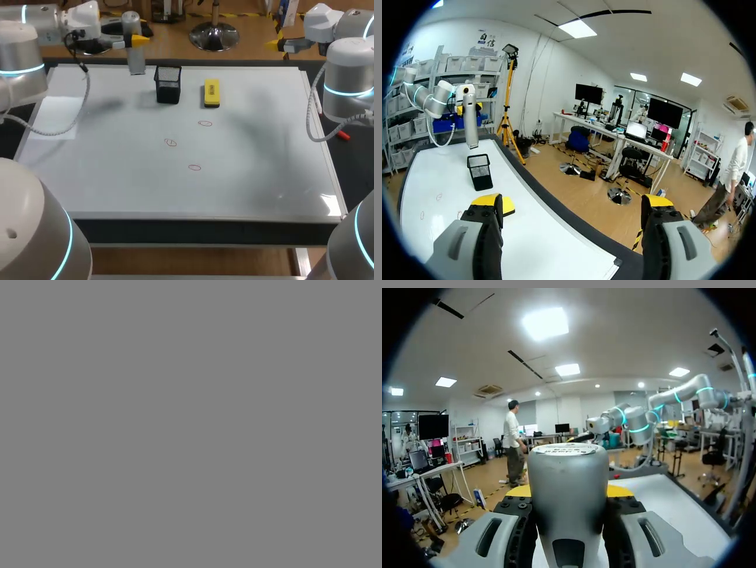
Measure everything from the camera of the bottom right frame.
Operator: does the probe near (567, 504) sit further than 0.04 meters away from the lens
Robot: yes
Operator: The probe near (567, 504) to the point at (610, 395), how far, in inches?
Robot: 210.8 inches
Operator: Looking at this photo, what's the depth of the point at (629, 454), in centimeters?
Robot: 348.5 centimeters
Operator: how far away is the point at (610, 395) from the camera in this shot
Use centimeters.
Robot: 490.8 centimeters
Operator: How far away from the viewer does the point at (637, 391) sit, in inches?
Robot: 183.3 inches
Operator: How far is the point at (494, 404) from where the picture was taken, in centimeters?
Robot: 464.0 centimeters
